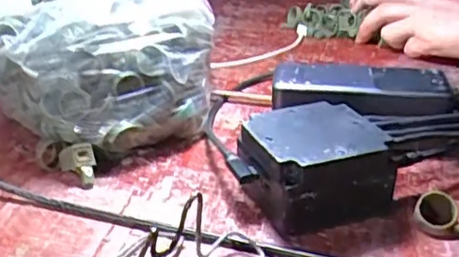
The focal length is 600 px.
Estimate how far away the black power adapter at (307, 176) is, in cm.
38.7
